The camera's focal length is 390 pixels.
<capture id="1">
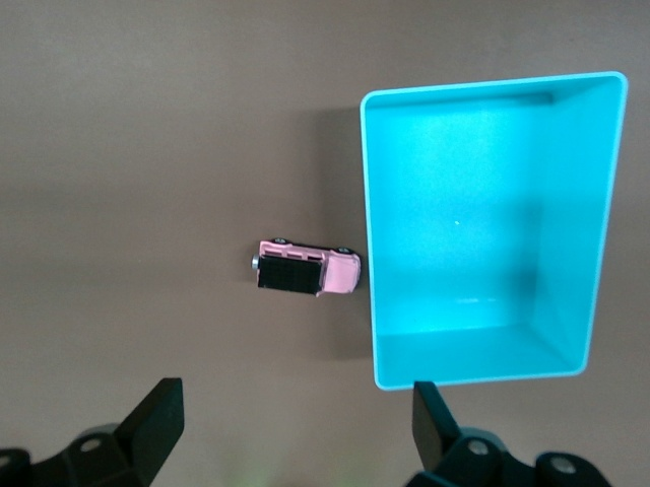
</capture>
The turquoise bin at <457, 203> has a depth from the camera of 48.2 cm.
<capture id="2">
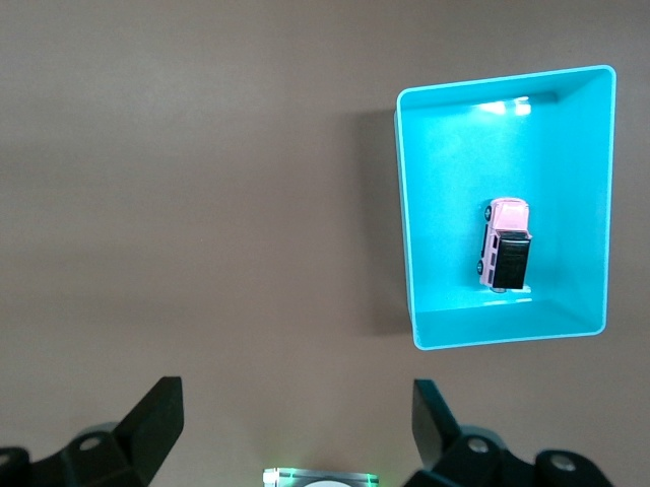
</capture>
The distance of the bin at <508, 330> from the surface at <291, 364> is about 32.5 cm.
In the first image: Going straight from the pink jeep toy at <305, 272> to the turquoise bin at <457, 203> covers 20.5 cm.
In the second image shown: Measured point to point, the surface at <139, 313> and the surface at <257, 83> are 39.2 cm apart.
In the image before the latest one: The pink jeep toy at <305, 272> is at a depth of 46.1 cm.
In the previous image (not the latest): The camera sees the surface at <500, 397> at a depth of 57.6 cm.
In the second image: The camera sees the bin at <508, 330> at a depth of 51.7 cm.
